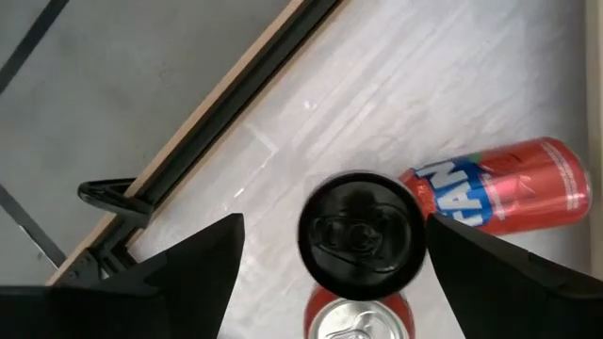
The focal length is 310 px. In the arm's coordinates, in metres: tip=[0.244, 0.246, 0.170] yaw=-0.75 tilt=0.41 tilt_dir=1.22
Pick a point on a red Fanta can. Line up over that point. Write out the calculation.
Red Fanta can: at (509, 185)
Where the gripper would land: (336, 217)
Offset right in the picture ≈ 0.112 m
Offset up in the picture ≈ 0.012 m
Picture right, in the arm's axes = (cos(yaw), sin(yaw)) = (cos(-0.75), sin(-0.75)) = (0.732, -0.682)
Picture up, in the arm's axes = (-sin(yaw), cos(yaw)) = (0.682, 0.732)
Move = offset right · picture right + offset up · picture up = 0.112 · (0.732, -0.682) + 0.012 · (0.682, 0.732) = (0.090, -0.068) m
Target = tip + move = (0.244, 0.246) + (0.090, -0.068) = (0.334, 0.178) m
Distance to move = √(0.090² + (-0.068)²) = 0.113 m
Lined up already (within 0.02 m)? 0.113 ≥ 0.02, so no
